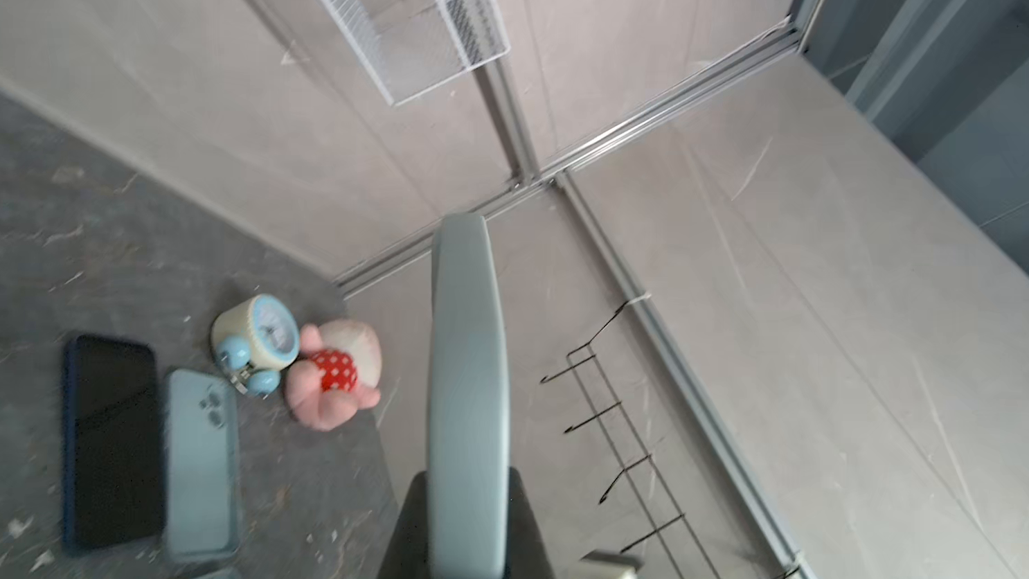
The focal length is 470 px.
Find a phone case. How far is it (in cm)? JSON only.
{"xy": [202, 532], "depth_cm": 39.0}
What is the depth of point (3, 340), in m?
0.32
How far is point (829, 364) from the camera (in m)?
0.67
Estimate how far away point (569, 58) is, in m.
0.68
